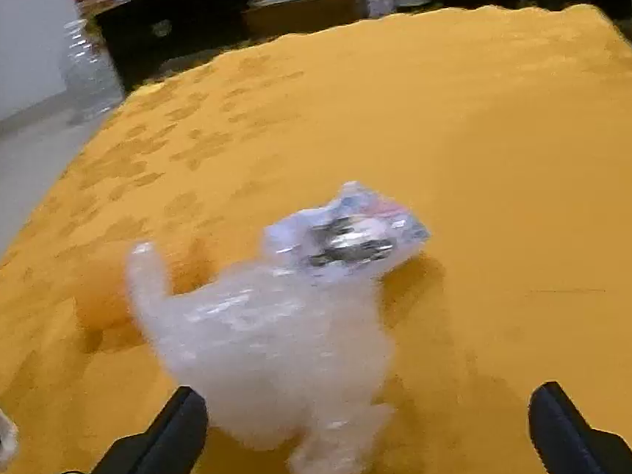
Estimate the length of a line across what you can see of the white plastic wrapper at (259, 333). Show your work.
Real size ≈ 6.6 cm
Endpoints: (242, 443), (270, 263)
Apparent size = √((270 − 242)² + (443 − 263)²) = 182 px
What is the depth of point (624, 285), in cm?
20.3
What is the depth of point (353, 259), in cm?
20.7
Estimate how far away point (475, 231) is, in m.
0.245
